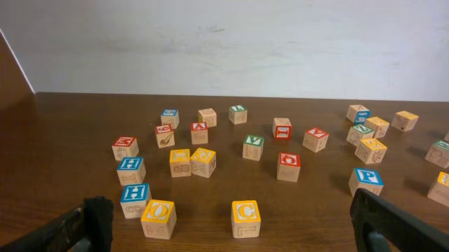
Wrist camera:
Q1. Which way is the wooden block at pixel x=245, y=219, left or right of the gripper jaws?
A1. Right.

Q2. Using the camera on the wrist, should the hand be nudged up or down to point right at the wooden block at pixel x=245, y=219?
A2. Down.

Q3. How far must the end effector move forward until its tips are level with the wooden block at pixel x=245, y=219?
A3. 11.3 centimeters.

